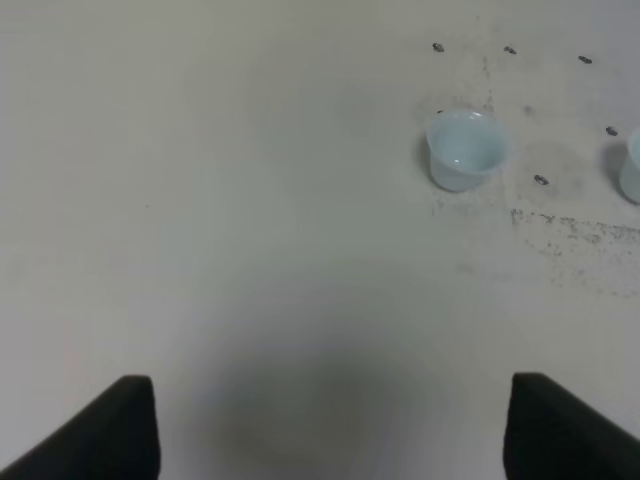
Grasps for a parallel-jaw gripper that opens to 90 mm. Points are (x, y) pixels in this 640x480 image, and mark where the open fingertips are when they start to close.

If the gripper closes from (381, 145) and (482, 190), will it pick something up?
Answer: No

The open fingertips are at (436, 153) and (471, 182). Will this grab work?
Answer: No

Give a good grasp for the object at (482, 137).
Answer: [[408, 143], [512, 183]]

